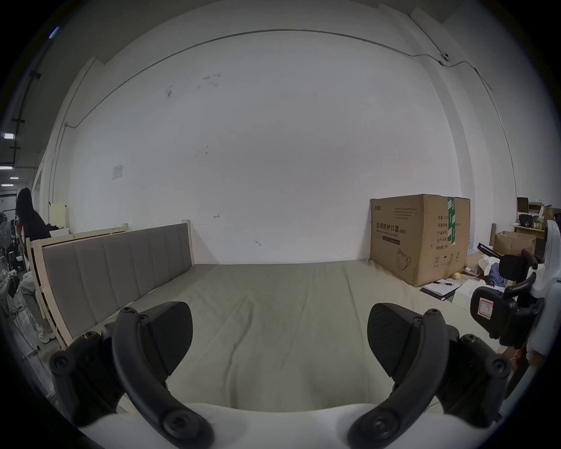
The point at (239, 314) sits 61 cm from the camera.
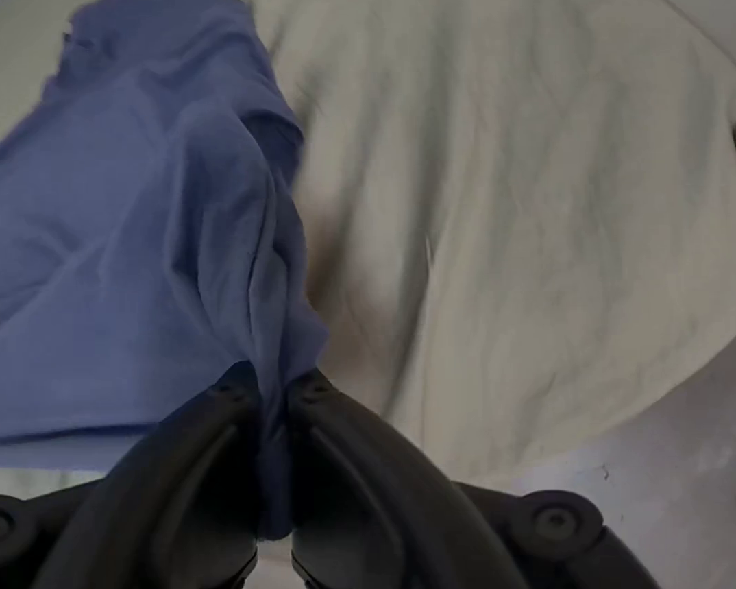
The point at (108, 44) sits 25 cm from the camera.
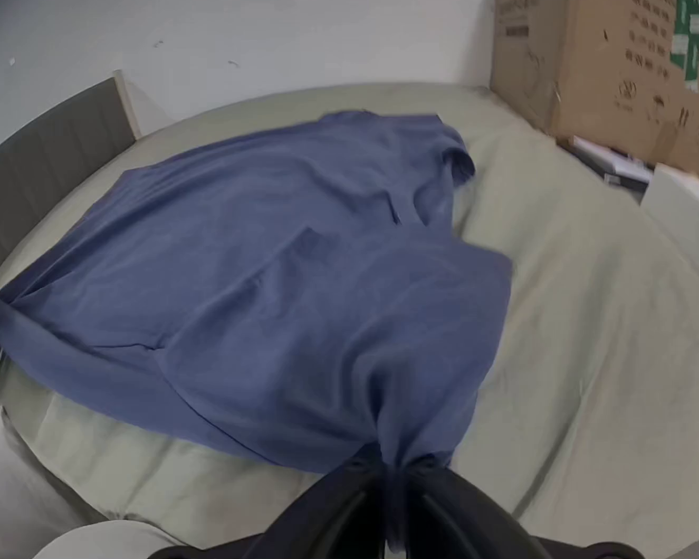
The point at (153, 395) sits 16 cm from the camera.
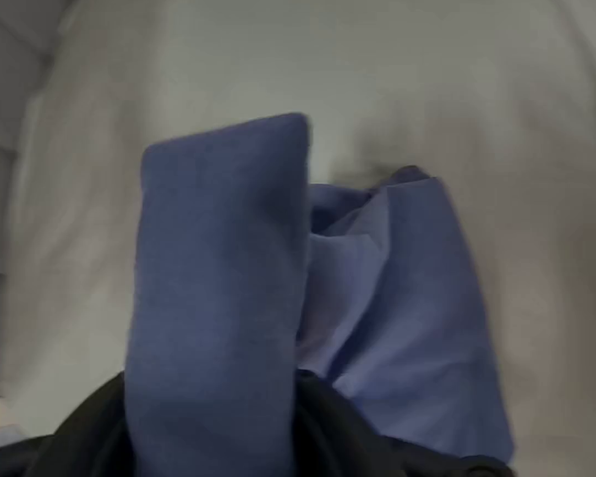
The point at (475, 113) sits 20 cm from the camera.
